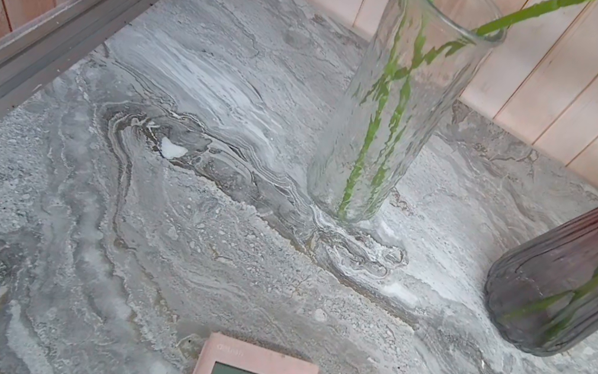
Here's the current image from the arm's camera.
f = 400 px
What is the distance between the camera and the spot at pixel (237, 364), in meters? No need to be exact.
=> 0.26 meters
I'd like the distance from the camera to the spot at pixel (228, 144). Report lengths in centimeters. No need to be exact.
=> 38 centimeters
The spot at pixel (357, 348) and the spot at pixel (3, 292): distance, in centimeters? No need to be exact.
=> 23 centimeters
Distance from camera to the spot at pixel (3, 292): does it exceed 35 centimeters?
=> no
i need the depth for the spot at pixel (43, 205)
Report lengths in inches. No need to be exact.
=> 12 inches
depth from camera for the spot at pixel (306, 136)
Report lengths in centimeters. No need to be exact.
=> 42 centimeters
